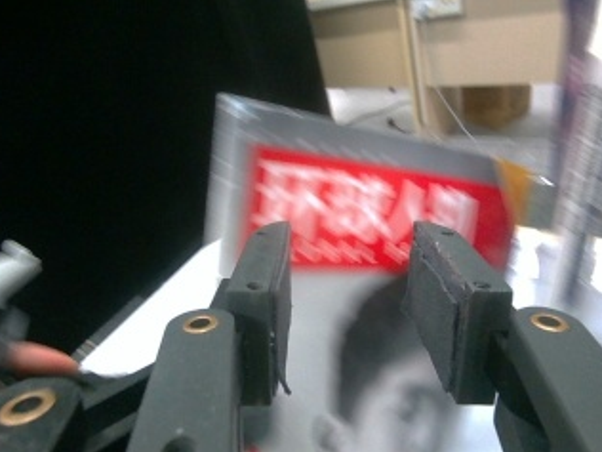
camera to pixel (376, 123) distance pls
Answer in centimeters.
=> 221.4 centimeters
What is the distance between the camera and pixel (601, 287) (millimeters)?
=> 366 millimeters
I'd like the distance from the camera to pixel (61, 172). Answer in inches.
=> 47.6 inches
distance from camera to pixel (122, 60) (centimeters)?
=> 126.8 centimeters
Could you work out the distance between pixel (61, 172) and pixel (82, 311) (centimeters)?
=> 45.3 centimeters
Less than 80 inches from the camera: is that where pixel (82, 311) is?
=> yes
